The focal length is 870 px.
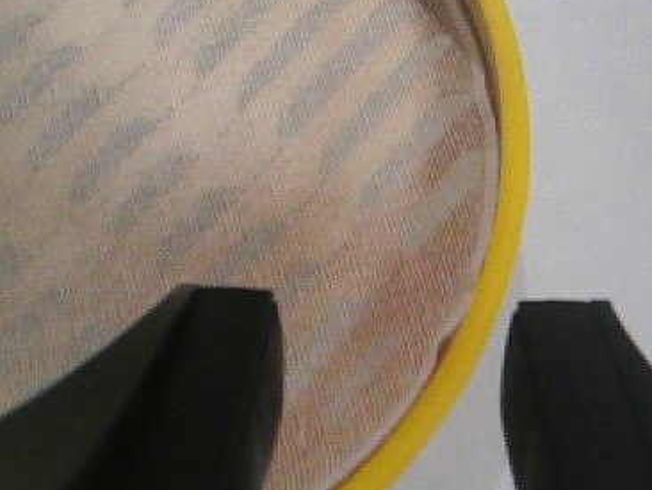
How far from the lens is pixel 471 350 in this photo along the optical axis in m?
0.201

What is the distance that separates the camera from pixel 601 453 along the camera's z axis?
0.273 ft

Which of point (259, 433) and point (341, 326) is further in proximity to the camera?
point (341, 326)

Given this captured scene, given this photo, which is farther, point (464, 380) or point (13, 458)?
point (464, 380)

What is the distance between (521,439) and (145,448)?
0.041 meters

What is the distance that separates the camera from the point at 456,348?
0.202m

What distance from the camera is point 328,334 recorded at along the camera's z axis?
9.30 inches

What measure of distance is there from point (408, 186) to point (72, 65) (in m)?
0.103

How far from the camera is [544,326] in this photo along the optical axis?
4.12 inches

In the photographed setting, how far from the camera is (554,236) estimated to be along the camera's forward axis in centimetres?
26.3

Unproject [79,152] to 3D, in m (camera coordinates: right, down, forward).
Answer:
(-0.069, -0.026, 0.250)

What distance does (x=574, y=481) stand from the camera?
0.080 meters

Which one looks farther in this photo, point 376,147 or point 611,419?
point 376,147

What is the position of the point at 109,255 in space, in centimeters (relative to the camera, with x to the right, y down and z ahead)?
(-5.8, 0.2, 24.4)

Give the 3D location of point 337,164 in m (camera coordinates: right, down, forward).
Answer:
(0.003, -0.022, 0.244)

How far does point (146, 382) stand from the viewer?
0.093m

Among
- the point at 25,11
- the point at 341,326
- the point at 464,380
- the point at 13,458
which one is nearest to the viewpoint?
the point at 13,458

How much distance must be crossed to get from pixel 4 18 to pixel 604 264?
0.626 feet

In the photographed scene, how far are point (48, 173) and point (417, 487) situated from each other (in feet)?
0.442

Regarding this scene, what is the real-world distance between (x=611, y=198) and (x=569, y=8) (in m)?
0.064

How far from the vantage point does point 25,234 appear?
24.7cm

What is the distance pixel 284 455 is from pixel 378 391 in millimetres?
29

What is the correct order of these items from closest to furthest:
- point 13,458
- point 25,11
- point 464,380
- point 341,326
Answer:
point 13,458
point 464,380
point 341,326
point 25,11
